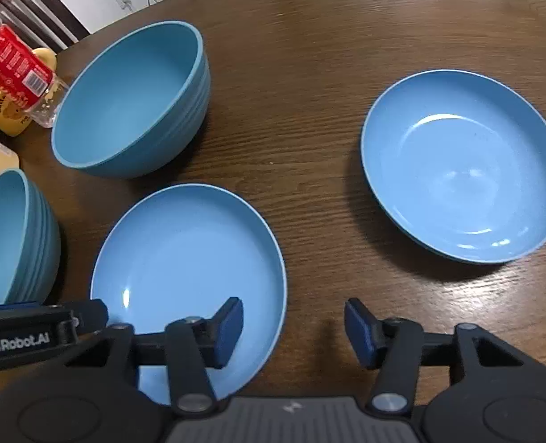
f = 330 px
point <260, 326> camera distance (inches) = 7
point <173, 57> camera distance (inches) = 10
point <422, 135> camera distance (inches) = 8
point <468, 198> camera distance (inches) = 7
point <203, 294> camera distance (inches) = 8
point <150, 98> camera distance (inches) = 11
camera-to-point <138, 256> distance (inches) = 9
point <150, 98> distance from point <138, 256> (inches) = 6
